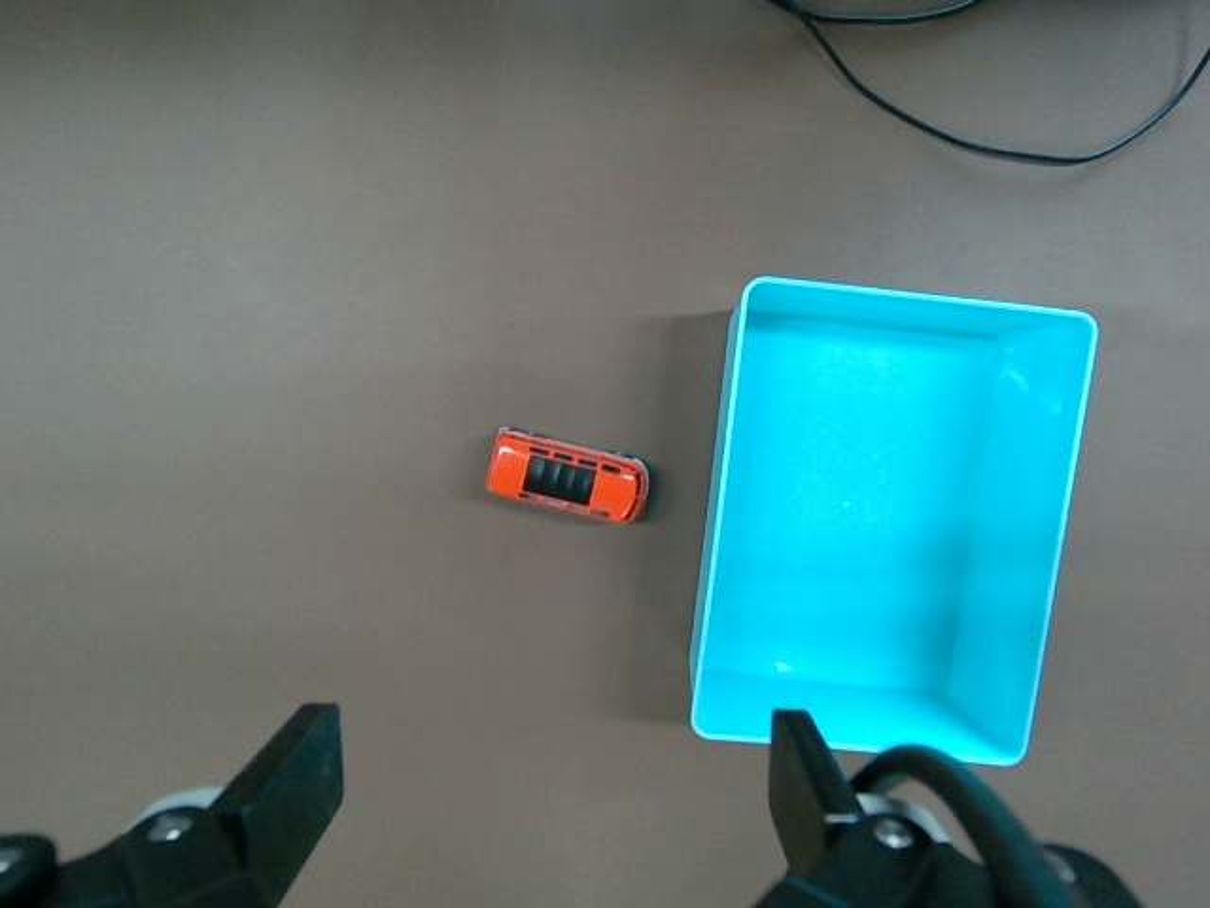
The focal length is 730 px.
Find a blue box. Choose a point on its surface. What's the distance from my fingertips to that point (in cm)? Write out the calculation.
Where the fingertips would meet: pixel (561, 723), depth: about 16.4 cm
Blue box: pixel (897, 449), depth: about 58.9 cm
Forward = object depth - fingertip depth = 58.9 - 16.4 = 42.5 cm
Right of the fingertips: about 24.2 cm
Down from the fingertips: about -6.6 cm
Total distance = sqrt(forward^2 + right^2 + down^2) = sqrt(42.5^2 + 24.2^2 + (-6.6)^2) = 49.4 cm
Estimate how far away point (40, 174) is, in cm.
56.8
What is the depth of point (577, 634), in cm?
60.7
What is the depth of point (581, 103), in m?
0.563
